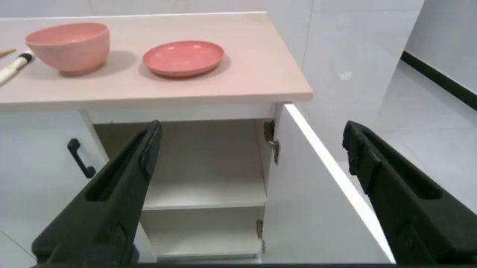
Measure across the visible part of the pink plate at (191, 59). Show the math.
Real size ≈ 16.3 cm
Edges: (143, 59), (222, 59)
Apparent size = 222 − 143 = 79 px
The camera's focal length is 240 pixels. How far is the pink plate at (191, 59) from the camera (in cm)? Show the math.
Distance from the camera = focal length × real size / apparent size = 240 × 16.3 / 79 = 49.5 cm
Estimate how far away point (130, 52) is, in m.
0.578
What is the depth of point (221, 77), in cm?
46.1
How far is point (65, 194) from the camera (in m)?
0.581
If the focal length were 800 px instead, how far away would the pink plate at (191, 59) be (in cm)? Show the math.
Distance from the camera = focal length × real size / apparent size = 800 × 16.3 / 79 = 165.1 cm
